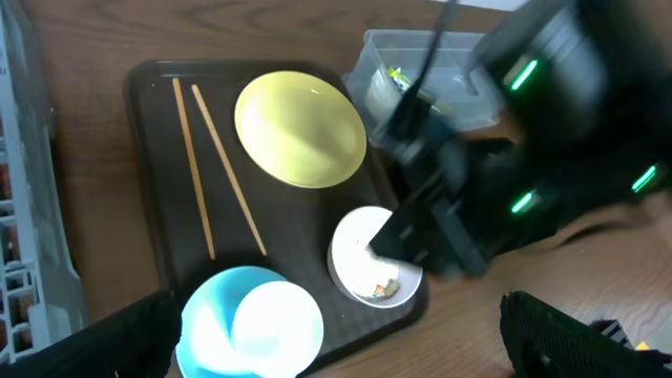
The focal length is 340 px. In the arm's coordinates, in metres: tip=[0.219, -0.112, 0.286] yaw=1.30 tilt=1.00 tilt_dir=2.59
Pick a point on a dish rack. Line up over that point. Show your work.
Dish rack: pixel (43, 305)
Going straight down, the gripper lands at: (229, 346)
Offset right in the image: about -0.123 m
Offset up in the image: about 0.021 m
Image right, in the arm's axes = (cos(yaw), sin(yaw)) = (cos(1.30), sin(1.30)) = (0.267, 0.964)
Image up, in the arm's axes = (-sin(yaw), cos(yaw)) = (-0.964, 0.267)
Move = offset right * image right + offset up * image up = -0.123 * (0.267, 0.964) + 0.021 * (-0.964, 0.267) = (-0.053, -0.113) m
New position = tip + move = (0.219, -0.112) + (-0.053, -0.113) = (0.166, -0.225) m
Distance to move = sqrt((-0.053)^2 + (-0.113)^2) = 0.125 m
Already lined up (within 0.02 m)? 0.125 >= 0.02, so no
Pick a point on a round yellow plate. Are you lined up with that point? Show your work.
Round yellow plate: pixel (299, 126)
Going straight down, the gripper lands at: (229, 346)
Offset right in the image: about 0.064 m
Offset up in the image: about 0.286 m
Image right, in the arm's axes = (cos(yaw), sin(yaw)) = (cos(1.30), sin(1.30)) = (0.267, 0.964)
Image up, in the arm's axes = (-sin(yaw), cos(yaw)) = (-0.964, 0.267)
Move = offset right * image right + offset up * image up = 0.064 * (0.267, 0.964) + 0.286 * (-0.964, 0.267) = (-0.259, 0.138) m
New position = tip + move = (0.219, -0.112) + (-0.259, 0.138) = (-0.040, 0.026) m
Distance to move = sqrt((-0.259)^2 + 0.138^2) = 0.293 m
Lined up (within 0.02 m)? 0.293 >= 0.02, so no
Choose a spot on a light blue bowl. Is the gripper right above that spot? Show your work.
Light blue bowl: pixel (208, 360)
Going straight down, the gripper lands at: (229, 346)
Offset right in the image: about -0.008 m
Offset up in the image: about -0.009 m
Image right, in the arm's axes = (cos(yaw), sin(yaw)) = (cos(1.30), sin(1.30)) = (0.267, 0.964)
Image up, in the arm's axes = (-sin(yaw), cos(yaw)) = (-0.964, 0.267)
Move = offset right * image right + offset up * image up = -0.008 * (0.267, 0.964) + (-0.009) * (-0.964, 0.267) = (0.007, -0.010) m
New position = tip + move = (0.219, -0.112) + (0.007, -0.010) = (0.226, -0.122) m
Distance to move = sqrt(0.007^2 + (-0.010)^2) = 0.012 m
Lined up (within 0.02 m)? 0.012 < 0.02, so yes
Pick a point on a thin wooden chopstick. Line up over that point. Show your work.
Thin wooden chopstick: pixel (175, 80)
Going straight down, the gripper lands at: (229, 346)
Offset right in the image: about -0.104 m
Offset up in the image: about 0.310 m
Image right, in the arm's axes = (cos(yaw), sin(yaw)) = (cos(1.30), sin(1.30)) = (0.267, 0.964)
Image up, in the arm's axes = (-sin(yaw), cos(yaw)) = (-0.964, 0.267)
Move = offset right * image right + offset up * image up = -0.104 * (0.267, 0.964) + 0.310 * (-0.964, 0.267) = (-0.327, -0.017) m
New position = tip + move = (0.219, -0.112) + (-0.327, -0.017) = (-0.108, -0.129) m
Distance to move = sqrt((-0.327)^2 + (-0.017)^2) = 0.327 m
Already lined up (within 0.02 m)? 0.327 >= 0.02, so no
